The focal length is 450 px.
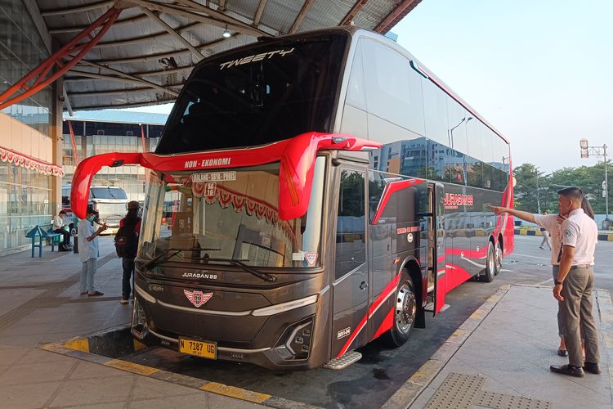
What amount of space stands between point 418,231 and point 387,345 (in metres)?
1.67

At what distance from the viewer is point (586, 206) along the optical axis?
514 cm

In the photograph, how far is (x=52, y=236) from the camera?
666 inches

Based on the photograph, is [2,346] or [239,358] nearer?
[239,358]

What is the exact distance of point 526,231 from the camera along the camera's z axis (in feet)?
107

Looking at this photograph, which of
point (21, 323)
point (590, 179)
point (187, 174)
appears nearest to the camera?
point (187, 174)

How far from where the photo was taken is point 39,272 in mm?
12023

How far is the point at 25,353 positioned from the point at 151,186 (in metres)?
2.49

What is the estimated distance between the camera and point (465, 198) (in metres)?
8.96

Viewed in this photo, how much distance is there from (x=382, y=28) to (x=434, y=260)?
9.21 metres

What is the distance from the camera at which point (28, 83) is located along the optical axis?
1909cm

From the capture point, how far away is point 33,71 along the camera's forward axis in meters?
16.7

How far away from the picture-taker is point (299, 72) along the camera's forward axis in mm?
4891

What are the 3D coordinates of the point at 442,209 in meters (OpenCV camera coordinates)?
(2.23, 0.09, 7.41)

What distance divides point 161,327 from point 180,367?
106 cm

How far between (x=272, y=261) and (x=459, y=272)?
5.44 meters

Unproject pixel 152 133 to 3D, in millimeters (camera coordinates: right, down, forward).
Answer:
(-19097, -8763, 56062)

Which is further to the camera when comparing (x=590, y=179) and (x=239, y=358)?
(x=590, y=179)

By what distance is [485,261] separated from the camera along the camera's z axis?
1071 centimetres

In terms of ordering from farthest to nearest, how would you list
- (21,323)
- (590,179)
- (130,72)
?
1. (590,179)
2. (130,72)
3. (21,323)

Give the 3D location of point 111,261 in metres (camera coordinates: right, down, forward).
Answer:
(-6.35, 1.85, 14.74)

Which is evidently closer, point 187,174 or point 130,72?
point 187,174

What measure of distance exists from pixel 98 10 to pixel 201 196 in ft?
53.9
